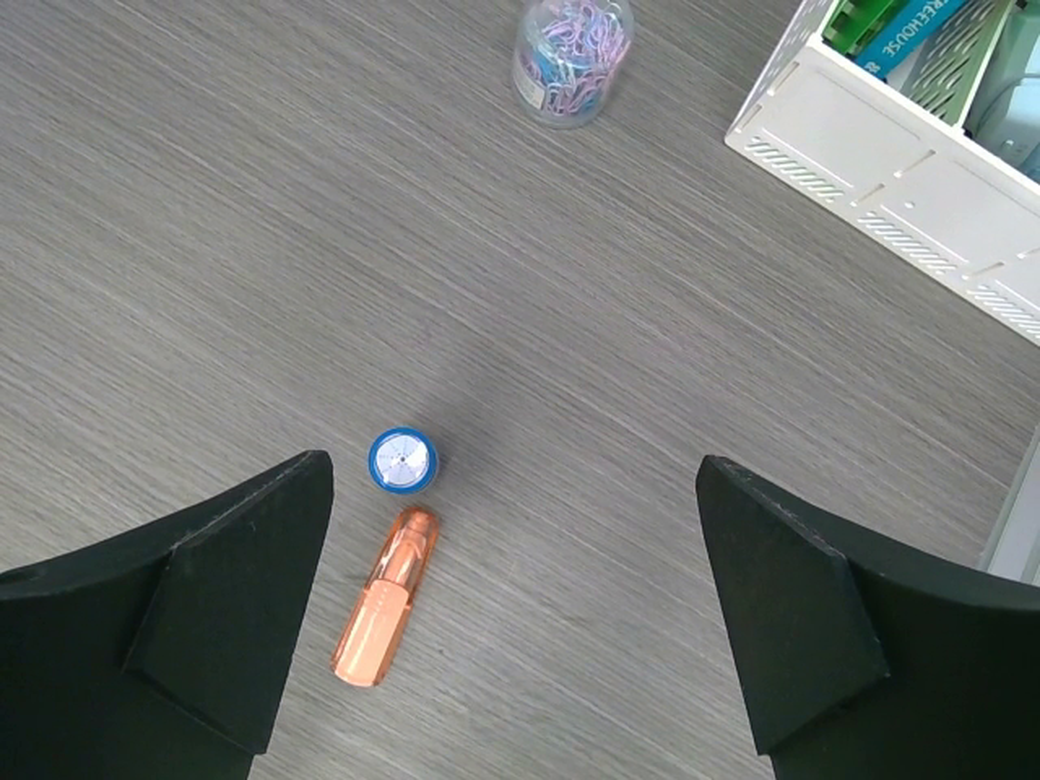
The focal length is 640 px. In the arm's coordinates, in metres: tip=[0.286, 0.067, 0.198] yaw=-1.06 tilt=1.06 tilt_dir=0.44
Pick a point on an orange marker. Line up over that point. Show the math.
Orange marker: at (369, 641)
Where the gripper would land: (466, 488)
Gap right in the picture ≈ -0.044 m
Gap up in the picture ≈ -0.073 m
Picture right, in the arm's axes = (cos(yaw), sin(yaw)) = (cos(-1.06), sin(-1.06)) = (0.489, -0.872)
Picture up, in the arm's axes = (-sin(yaw), cos(yaw)) = (0.872, 0.489)
Move = gap right * picture right + gap up * picture up = -0.044 * (0.489, -0.872) + (-0.073) * (0.872, 0.489) = (-0.085, 0.003) m
New position = tip + move = (0.286, 0.067) + (-0.085, 0.003) = (0.201, 0.070) m
Length of the move = sqrt((-0.085)^2 + 0.003^2) = 0.085 m
Lined up to begin with (within 0.02 m)? 0.085 >= 0.02, so no
